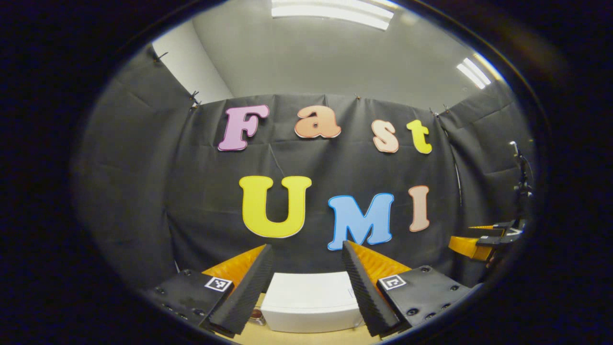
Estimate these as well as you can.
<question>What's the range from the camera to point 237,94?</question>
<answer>~221.6 cm</answer>
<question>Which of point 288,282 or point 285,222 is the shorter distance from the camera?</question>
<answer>point 288,282</answer>
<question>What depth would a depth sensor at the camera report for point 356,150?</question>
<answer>~79.9 cm</answer>
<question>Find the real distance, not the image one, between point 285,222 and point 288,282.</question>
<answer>~31.5 cm</answer>
